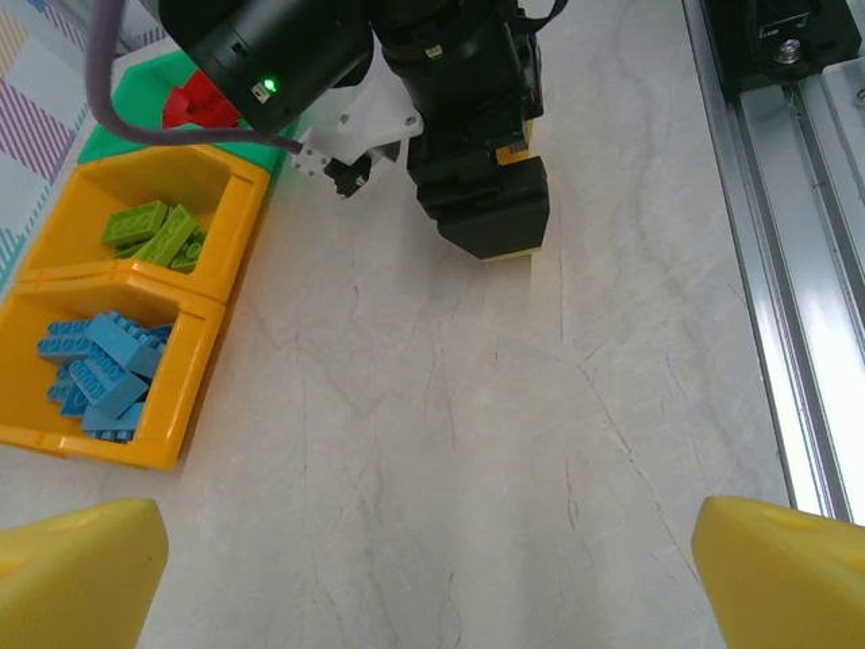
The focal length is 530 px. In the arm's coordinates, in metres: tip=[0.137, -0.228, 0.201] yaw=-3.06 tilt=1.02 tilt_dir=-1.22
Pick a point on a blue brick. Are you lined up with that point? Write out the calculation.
Blue brick: pixel (112, 388)
Where the gripper would land if lowered vertically: (589, 584)
Error right in the image ≈ -0.285 m
Error up in the image ≈ 0.125 m
Image right, in the arm's axes = (cos(yaw), sin(yaw)) = (cos(-3.06), sin(-3.06)) = (-0.997, -0.082)
Image up, in the arm's axes = (-sin(yaw), cos(yaw)) = (0.082, -0.997)
Move = error right × image right + error up × image up = -0.285 × (-0.997, -0.082) + 0.125 × (0.082, -0.997) = (0.294, -0.101) m
New position = tip + move = (0.137, -0.228) + (0.294, -0.101) = (0.431, -0.329) m
Length of the move = √(0.294² + (-0.101)²) = 0.311 m
Lined up (within 0.02 m)? 0.311 ≥ 0.02, so no
